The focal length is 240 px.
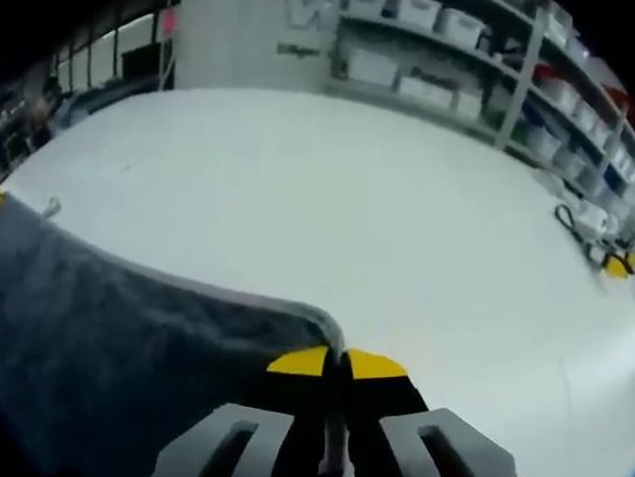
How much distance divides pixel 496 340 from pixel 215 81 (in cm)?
281.6

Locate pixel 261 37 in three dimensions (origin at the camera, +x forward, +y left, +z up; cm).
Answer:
(170.7, 57.8, 193.1)

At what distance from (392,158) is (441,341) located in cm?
27.9

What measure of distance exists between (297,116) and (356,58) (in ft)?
5.25

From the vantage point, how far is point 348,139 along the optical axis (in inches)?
14.32

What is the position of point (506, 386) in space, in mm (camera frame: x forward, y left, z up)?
(103, -125, -101)

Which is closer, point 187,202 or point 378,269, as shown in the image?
point 378,269

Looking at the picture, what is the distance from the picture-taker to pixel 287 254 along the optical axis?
0.17 meters

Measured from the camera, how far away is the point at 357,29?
1580mm

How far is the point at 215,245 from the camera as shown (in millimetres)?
168

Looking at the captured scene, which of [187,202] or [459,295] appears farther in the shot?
[187,202]

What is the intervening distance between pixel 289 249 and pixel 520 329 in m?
0.20

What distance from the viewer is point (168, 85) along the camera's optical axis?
6.271 feet

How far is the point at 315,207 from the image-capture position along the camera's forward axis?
0.22 metres

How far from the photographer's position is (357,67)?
5.096 feet

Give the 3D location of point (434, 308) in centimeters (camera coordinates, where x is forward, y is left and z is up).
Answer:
(15.0, -8.1, -4.9)

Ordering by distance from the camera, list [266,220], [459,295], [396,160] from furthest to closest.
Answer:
[396,160], [266,220], [459,295]

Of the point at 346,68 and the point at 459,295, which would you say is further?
the point at 346,68

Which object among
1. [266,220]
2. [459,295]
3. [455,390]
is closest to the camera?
[455,390]

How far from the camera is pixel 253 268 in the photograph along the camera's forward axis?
15.8 centimetres

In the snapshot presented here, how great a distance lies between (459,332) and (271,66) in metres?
2.56

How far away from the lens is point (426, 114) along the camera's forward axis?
6.456 feet

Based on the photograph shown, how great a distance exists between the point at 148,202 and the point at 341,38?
233.8 centimetres
